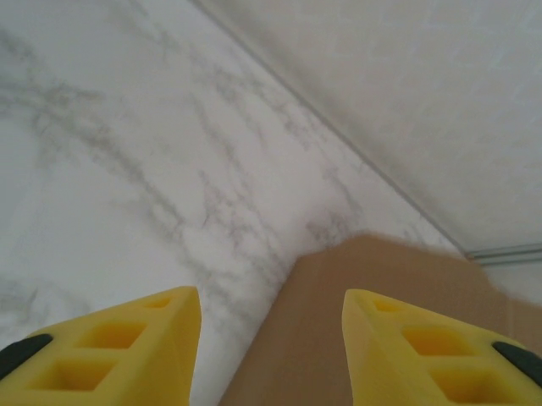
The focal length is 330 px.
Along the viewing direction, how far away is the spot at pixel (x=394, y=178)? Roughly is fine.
0.60 meters
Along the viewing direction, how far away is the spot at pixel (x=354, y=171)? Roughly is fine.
0.52 meters
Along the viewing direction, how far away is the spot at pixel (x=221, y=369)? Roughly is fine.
0.29 meters
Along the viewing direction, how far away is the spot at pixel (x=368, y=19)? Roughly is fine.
0.37 meters
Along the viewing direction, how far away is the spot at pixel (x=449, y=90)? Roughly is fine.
0.43 meters
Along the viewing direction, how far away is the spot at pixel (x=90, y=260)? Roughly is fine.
0.24 meters
